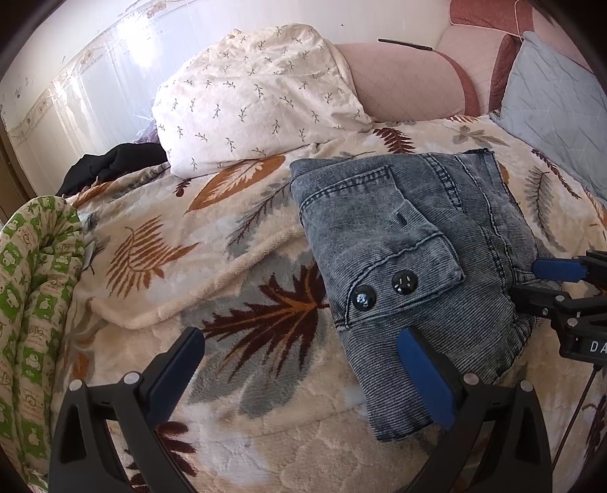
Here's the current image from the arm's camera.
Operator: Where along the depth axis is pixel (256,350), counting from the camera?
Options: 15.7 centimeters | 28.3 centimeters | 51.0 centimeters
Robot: 15.7 centimeters
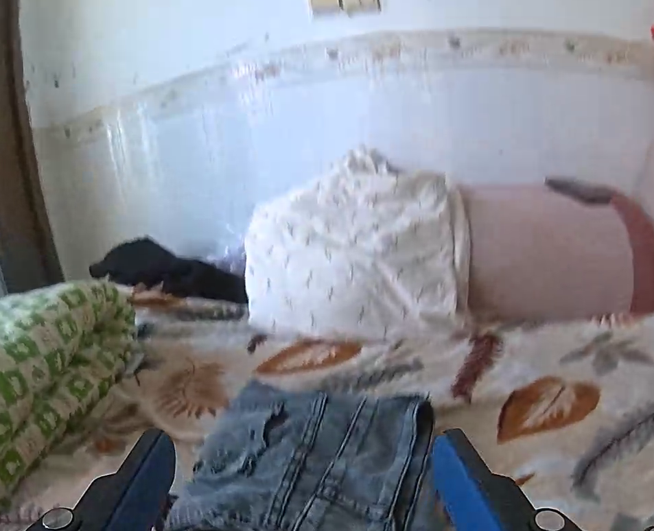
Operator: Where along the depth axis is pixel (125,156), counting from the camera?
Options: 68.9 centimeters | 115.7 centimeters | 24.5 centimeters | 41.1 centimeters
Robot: 115.7 centimeters
